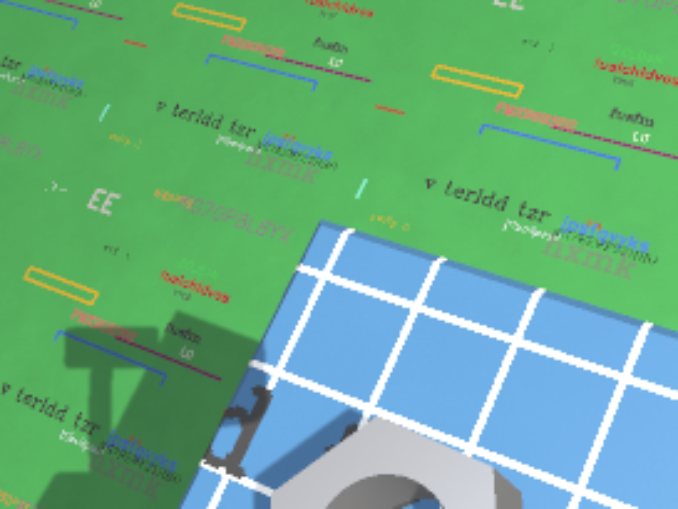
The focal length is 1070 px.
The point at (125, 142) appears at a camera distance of 122.0cm.
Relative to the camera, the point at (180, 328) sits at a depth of 109.3cm.
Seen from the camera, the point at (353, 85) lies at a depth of 113.5cm.
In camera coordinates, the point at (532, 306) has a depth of 19.8cm.
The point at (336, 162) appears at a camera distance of 110.3cm.
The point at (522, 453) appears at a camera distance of 18.7cm.
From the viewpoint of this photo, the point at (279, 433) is 20.7cm away.
